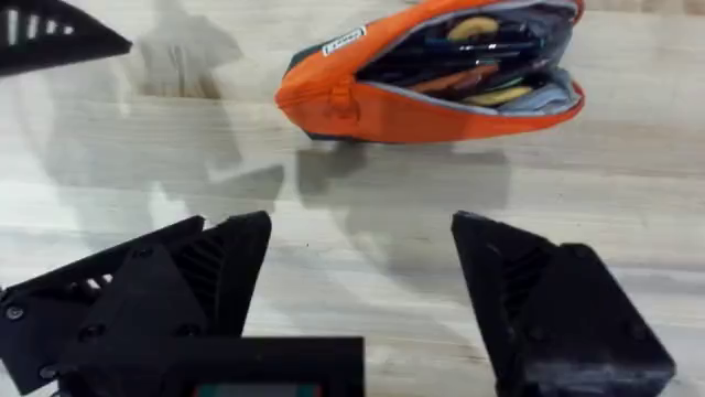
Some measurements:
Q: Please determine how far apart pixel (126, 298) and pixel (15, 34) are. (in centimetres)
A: approx. 13.4cm
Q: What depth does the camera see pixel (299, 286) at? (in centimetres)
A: approx. 40.6cm
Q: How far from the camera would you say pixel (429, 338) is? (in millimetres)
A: approx. 411mm
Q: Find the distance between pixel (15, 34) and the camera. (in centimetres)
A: approx. 18.0cm
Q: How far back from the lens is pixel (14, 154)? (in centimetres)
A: approx. 39.1cm
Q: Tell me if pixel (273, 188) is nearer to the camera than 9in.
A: no
